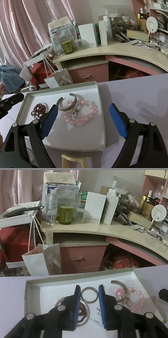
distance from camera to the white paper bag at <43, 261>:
44.7 cm
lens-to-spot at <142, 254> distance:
57.5 cm
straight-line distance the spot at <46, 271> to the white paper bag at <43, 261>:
6.0 cm
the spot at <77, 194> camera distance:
51.3 cm
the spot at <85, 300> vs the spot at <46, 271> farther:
the spot at <46, 271>
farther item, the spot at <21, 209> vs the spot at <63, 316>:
the spot at <21, 209>
